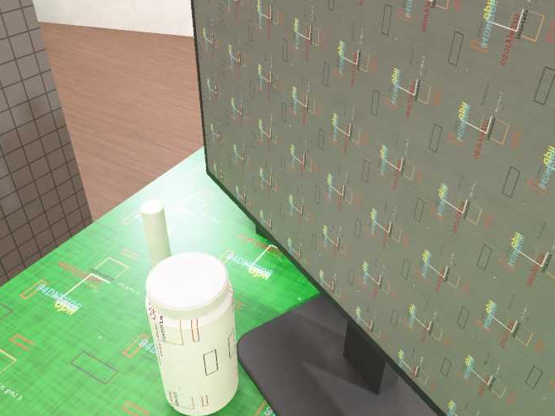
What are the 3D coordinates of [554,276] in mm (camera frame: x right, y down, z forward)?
(146, 36, 257)

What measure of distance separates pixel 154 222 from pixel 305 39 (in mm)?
299

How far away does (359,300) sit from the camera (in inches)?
17.16

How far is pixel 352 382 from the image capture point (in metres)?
0.495

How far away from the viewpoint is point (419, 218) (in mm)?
334

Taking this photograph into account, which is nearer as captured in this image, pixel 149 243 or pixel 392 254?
pixel 392 254

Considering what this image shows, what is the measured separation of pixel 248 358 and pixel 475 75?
367 millimetres

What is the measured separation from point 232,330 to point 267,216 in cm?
14.3

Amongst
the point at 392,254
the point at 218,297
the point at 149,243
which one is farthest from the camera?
the point at 149,243

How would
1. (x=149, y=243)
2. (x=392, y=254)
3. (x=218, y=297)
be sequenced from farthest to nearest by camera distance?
(x=149, y=243)
(x=218, y=297)
(x=392, y=254)

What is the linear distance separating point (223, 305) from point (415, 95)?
0.224 metres

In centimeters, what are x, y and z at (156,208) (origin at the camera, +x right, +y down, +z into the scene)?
(-13.7, 0.1, 58.5)

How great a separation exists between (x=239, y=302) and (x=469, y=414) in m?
0.299

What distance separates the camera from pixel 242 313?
1.897 feet

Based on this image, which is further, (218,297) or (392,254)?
(218,297)

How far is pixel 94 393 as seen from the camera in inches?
19.65

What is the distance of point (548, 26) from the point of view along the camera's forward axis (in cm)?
21.8

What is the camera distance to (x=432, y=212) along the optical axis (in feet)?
1.055

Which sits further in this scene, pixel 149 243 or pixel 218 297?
pixel 149 243

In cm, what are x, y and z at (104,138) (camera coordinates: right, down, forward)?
(-76.3, -30.8, 228.8)

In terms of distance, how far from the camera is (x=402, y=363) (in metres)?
0.410

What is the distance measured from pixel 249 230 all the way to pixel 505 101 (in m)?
0.478

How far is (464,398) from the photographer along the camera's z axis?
355 mm
